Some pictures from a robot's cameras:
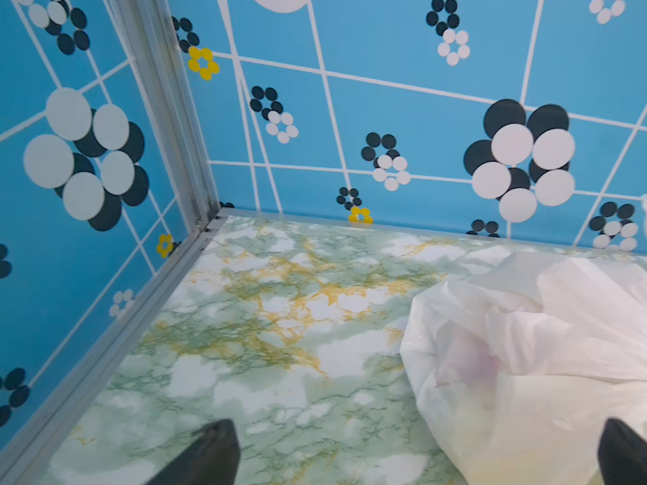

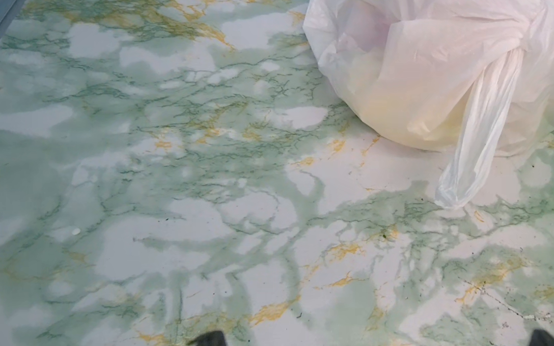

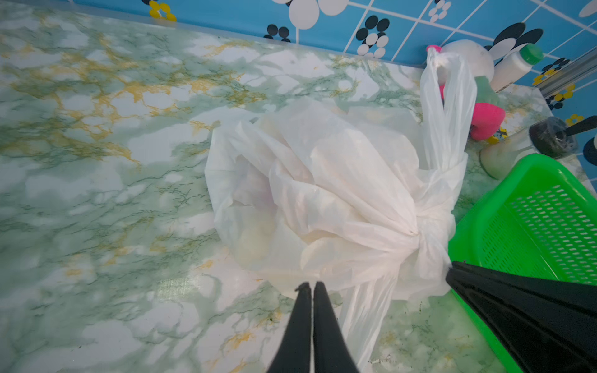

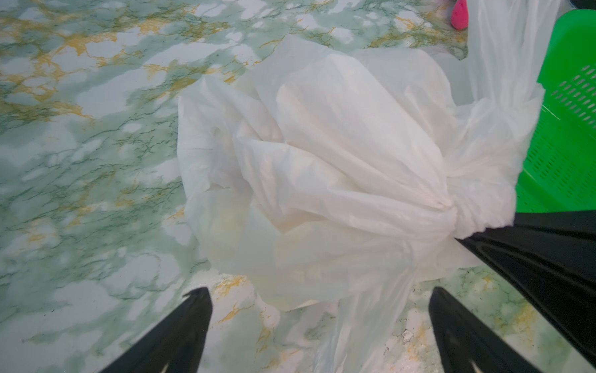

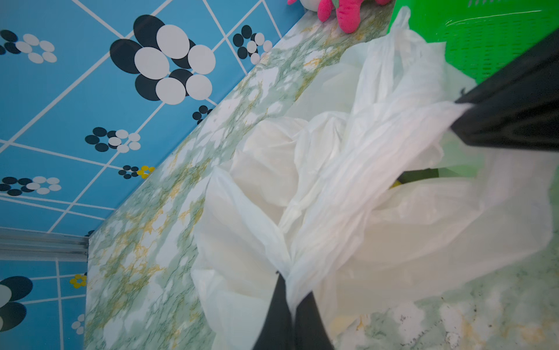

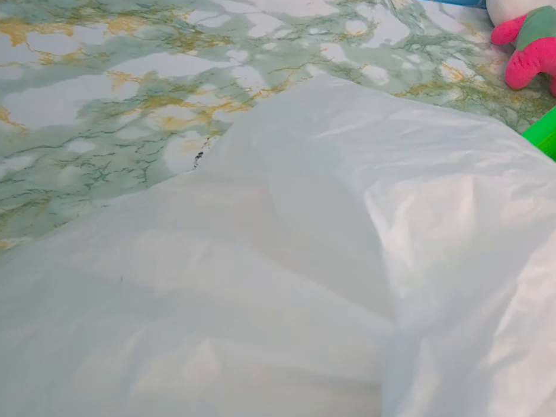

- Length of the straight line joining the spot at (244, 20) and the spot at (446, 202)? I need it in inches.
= 17.1
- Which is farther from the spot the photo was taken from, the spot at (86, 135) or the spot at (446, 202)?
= spot at (86, 135)
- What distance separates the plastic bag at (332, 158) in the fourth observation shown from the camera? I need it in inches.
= 4.1
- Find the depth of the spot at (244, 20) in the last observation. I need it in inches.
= 18.5
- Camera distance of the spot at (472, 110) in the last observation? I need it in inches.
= 17.2
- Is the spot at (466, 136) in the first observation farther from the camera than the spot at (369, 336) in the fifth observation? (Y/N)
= Y
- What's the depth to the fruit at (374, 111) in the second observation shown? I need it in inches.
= 10.8
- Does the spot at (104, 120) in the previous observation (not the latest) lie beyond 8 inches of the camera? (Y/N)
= Y
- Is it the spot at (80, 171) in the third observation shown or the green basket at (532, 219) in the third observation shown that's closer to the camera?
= spot at (80, 171) in the third observation shown
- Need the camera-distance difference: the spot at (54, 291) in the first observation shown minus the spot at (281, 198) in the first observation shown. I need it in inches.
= -5.9
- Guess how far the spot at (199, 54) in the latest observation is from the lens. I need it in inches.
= 17.4
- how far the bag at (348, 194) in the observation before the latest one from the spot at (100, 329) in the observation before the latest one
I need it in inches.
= 19.5
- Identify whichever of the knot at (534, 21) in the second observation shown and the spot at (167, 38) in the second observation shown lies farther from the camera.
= spot at (167, 38) in the second observation shown
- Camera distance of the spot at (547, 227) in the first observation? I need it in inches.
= 19.4
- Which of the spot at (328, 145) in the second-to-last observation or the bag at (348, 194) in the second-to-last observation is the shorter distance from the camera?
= bag at (348, 194) in the second-to-last observation
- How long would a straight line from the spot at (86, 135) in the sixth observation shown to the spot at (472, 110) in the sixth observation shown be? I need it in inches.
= 15.1
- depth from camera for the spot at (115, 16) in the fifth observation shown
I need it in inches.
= 12.5
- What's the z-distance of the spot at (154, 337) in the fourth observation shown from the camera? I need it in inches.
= 2.9
